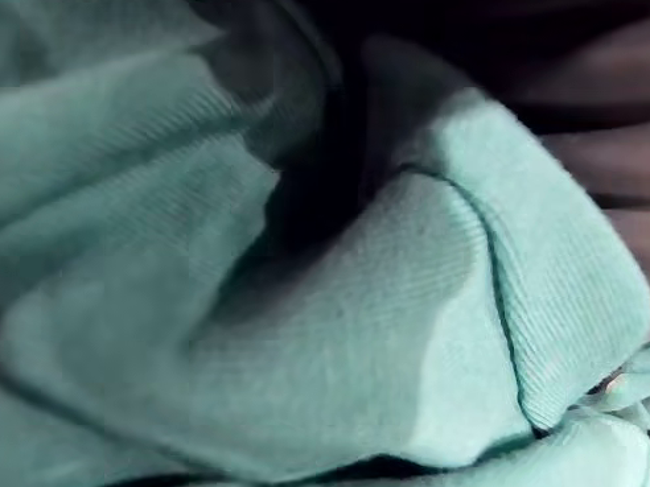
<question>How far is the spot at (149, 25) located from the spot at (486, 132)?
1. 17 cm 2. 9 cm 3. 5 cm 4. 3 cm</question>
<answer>3. 5 cm</answer>
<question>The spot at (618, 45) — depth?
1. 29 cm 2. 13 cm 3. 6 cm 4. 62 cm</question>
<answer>3. 6 cm</answer>
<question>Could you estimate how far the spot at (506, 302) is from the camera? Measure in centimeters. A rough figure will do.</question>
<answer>6 cm</answer>
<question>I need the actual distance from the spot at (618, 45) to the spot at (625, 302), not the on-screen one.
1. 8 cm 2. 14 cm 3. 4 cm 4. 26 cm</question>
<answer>3. 4 cm</answer>
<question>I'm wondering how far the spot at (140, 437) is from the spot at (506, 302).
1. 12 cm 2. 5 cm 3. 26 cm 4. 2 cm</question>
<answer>2. 5 cm</answer>
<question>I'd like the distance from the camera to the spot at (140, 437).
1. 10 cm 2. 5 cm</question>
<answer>2. 5 cm</answer>
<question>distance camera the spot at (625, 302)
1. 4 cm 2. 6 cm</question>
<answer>2. 6 cm</answer>
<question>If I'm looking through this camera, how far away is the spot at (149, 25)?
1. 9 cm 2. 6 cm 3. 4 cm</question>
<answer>2. 6 cm</answer>
